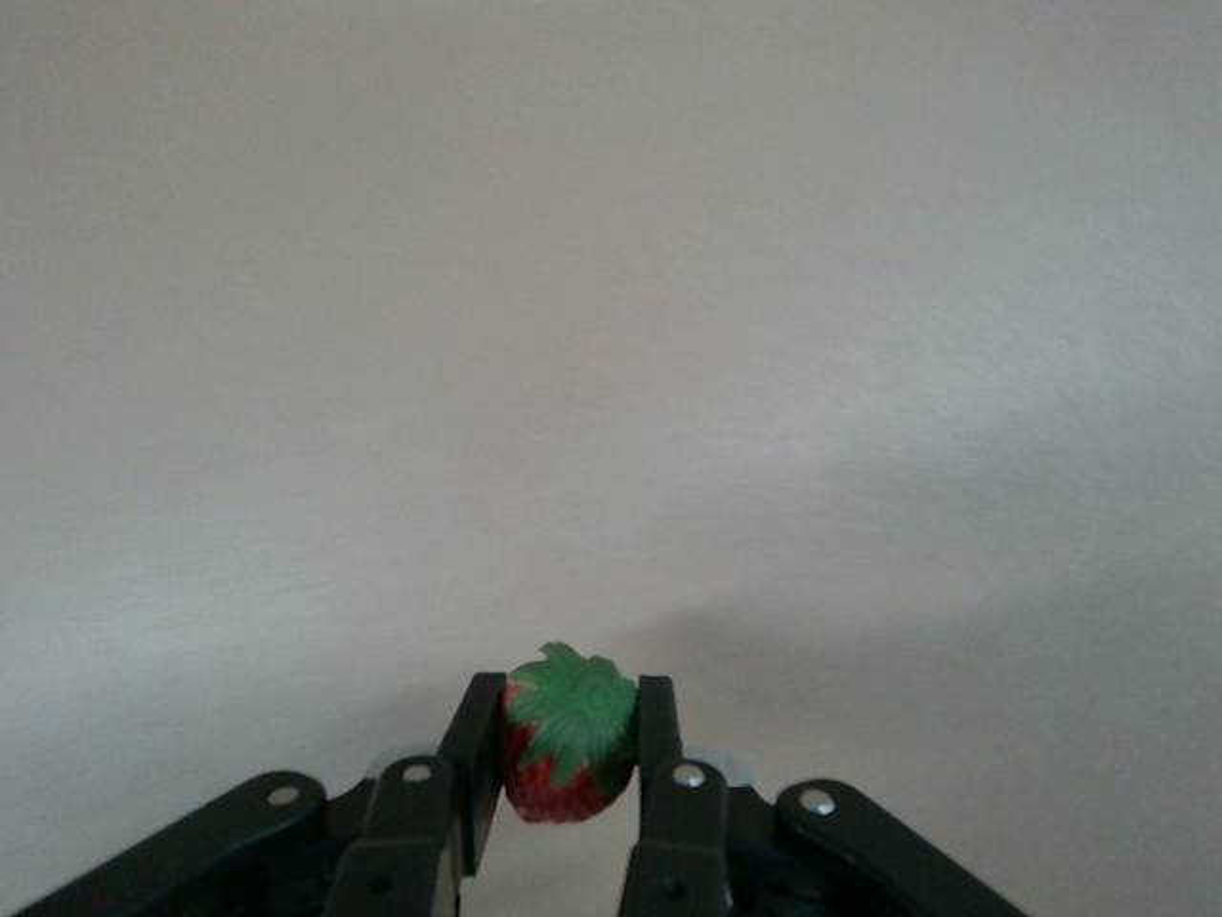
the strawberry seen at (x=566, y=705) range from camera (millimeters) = 140
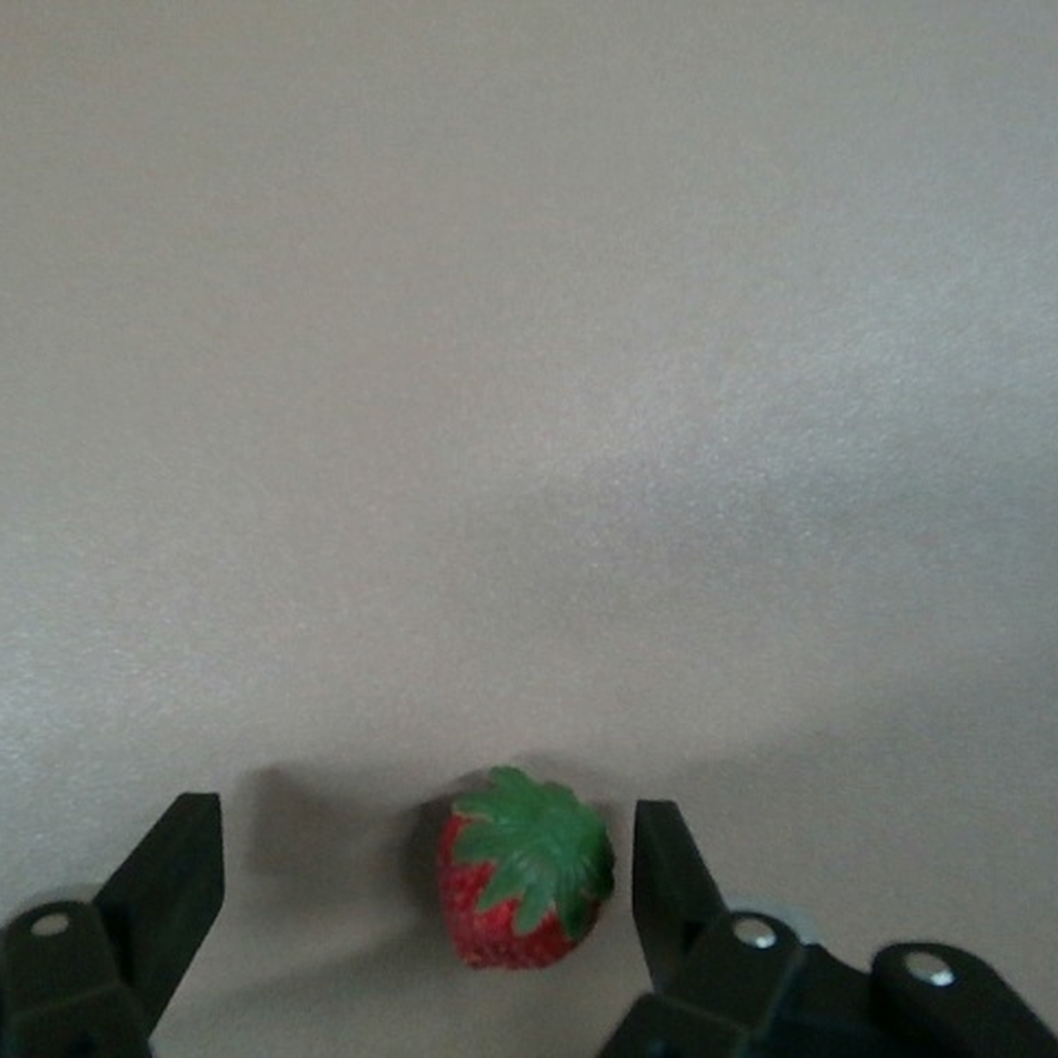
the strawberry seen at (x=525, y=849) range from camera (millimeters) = 136
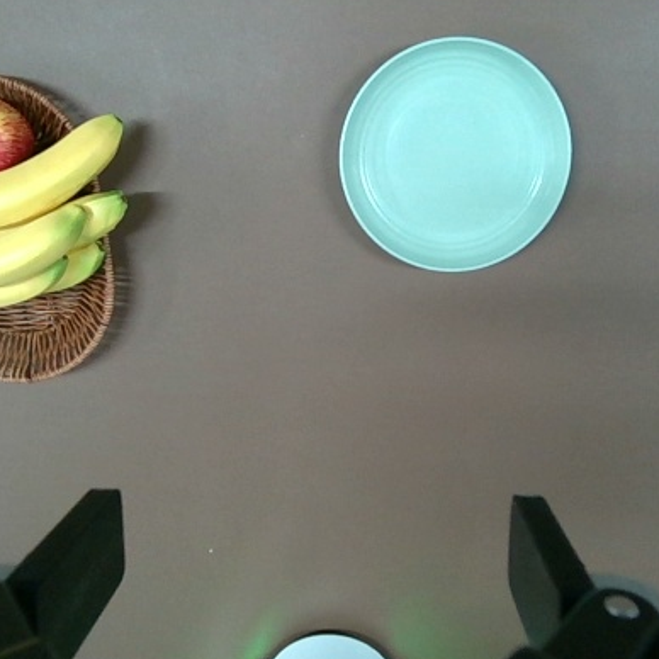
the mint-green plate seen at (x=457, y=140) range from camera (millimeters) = 580
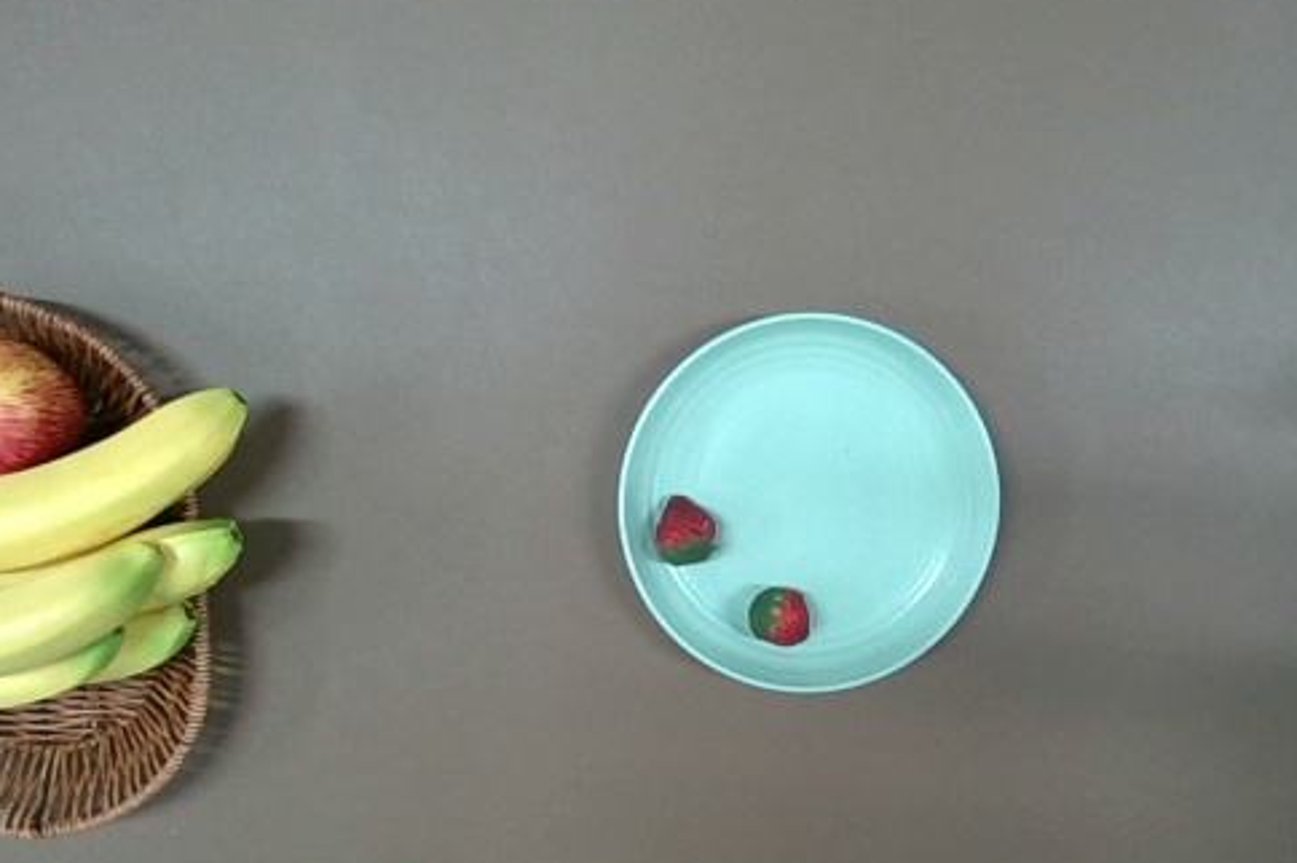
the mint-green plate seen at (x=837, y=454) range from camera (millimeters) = 556
